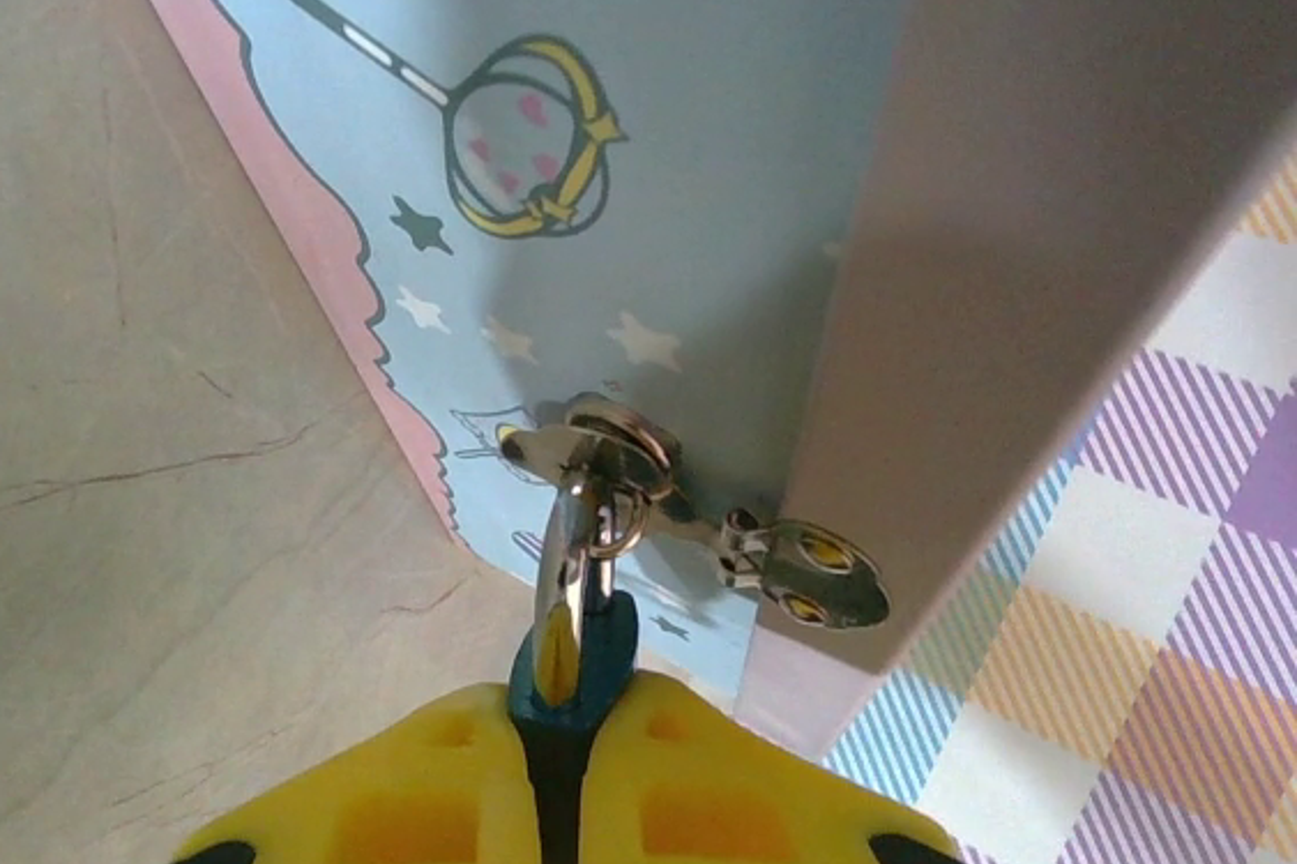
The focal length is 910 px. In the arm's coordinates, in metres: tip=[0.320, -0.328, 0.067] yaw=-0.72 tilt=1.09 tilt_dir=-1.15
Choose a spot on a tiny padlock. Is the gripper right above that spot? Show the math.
Tiny padlock: at (607, 448)
Where the gripper would land: (214, 547)
Error right in the image: about 0.017 m
Error up in the image: about 0.027 m
Image right, in the arm's axes = (cos(yaw), sin(yaw)) = (cos(-0.72), sin(-0.72)) = (0.752, -0.659)
Image up, in the arm's axes = (-sin(yaw), cos(yaw)) = (0.659, 0.752)
Move = error right * image right + error up * image up = 0.017 * (0.752, -0.659) + 0.027 * (0.659, 0.752) = (0.031, 0.009) m
Target = tip + move = (0.320, -0.328) + (0.031, 0.009) = (0.351, -0.319) m
Distance to move = sqrt(0.031^2 + 0.009^2) = 0.032 m
Lined up (within 0.02 m)? 0.032 >= 0.02, so no
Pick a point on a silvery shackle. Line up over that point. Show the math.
Silvery shackle: at (567, 526)
Where the gripper would land: (214, 547)
Error right in the image: about 0.010 m
Error up in the image: about 0.023 m
Image right, in the arm's axes = (cos(yaw), sin(yaw)) = (cos(-0.72), sin(-0.72)) = (0.752, -0.659)
Image up, in the arm's axes = (-sin(yaw), cos(yaw)) = (0.659, 0.752)
Move = error right * image right + error up * image up = 0.010 * (0.752, -0.659) + 0.023 * (0.659, 0.752) = (0.023, 0.011) m
Target = tip + move = (0.320, -0.328) + (0.023, 0.011) = (0.343, -0.317) m
Distance to move = sqrt(0.023^2 + 0.011^2) = 0.025 m
Lined up before the move (within 0.02 m)? 0.025 >= 0.02, so no
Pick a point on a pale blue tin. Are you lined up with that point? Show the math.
Pale blue tin: at (581, 116)
Where the gripper would land: (214, 547)
Error right in the image: about 0.013 m
Error up in the image: about 0.063 m
Image right, in the arm's axes = (cos(yaw), sin(yaw)) = (cos(-0.72), sin(-0.72)) = (0.752, -0.659)
Image up, in the arm's axes = (-sin(yaw), cos(yaw)) = (0.659, 0.752)
Move = error right * image right + error up * image up = 0.013 * (0.752, -0.659) + 0.063 * (0.659, 0.752) = (0.051, 0.039) m
Target = tip + move = (0.320, -0.328) + (0.051, 0.039) = (0.371, -0.289) m
Distance to move = sqrt(0.051^2 + 0.039^2) = 0.064 m
Lined up (within 0.02 m)? 0.064 >= 0.02, so no
